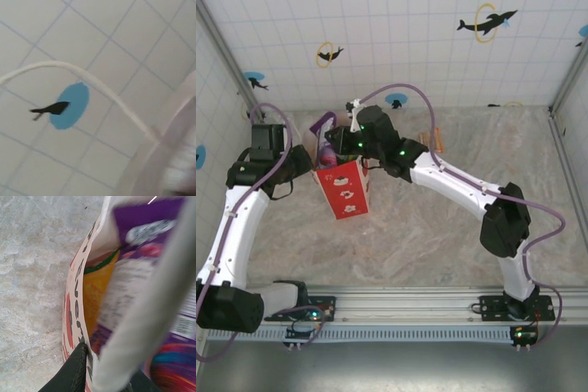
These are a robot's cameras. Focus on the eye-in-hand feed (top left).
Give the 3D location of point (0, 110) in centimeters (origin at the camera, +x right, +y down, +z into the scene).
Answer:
(-14.0, 1.9, 48.3)

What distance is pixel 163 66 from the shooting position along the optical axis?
583 mm

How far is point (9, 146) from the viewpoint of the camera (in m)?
0.49

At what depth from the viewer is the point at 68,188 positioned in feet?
1.79

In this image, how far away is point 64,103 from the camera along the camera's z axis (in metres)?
0.52

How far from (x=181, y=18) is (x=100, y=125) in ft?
0.83

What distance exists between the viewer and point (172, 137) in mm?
89

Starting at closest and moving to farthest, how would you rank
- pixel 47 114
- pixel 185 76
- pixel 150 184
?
pixel 150 184 < pixel 47 114 < pixel 185 76

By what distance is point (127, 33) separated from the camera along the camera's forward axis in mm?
542

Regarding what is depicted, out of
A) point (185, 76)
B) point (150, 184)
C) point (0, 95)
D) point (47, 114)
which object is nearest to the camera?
point (150, 184)

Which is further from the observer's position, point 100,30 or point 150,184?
point 100,30

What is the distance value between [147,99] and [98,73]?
111 millimetres

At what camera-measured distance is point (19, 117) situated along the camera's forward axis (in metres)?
0.49

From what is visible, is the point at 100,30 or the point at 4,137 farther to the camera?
the point at 100,30

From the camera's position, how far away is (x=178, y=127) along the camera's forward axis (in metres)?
0.09

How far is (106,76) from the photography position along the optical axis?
54.0cm

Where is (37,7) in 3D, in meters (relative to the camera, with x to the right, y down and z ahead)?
(-0.087, -0.132, 0.480)

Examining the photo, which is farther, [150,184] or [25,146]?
[25,146]

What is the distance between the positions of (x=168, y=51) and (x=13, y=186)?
1.167ft

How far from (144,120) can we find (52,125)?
0.17 metres

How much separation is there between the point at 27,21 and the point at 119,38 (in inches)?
5.96

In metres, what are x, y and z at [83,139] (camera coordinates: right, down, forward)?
(-0.024, 0.070, 0.541)
